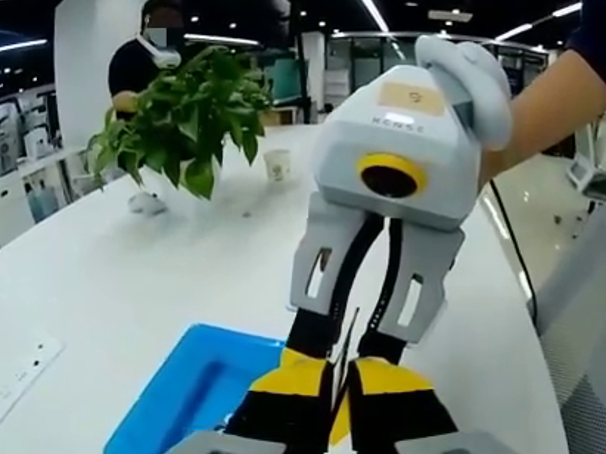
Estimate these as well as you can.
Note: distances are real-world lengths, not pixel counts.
As the crow flies, point (431, 184) to point (289, 274) is 34.5 cm.
Relative to the camera, point (394, 173) sits at a depth of 11.1 cm.
The distance separating point (440, 357) and point (139, 220) is roughly 66.9 cm.
Measured from the camera, point (280, 451) is 5.4 cm away.
Between point (289, 274) and point (440, 357), the lens is nearest to point (440, 357).
Of point (139, 220) and point (431, 184), the shallower in depth is point (431, 184).
From the lens, point (326, 80) is about 558.6 cm away.
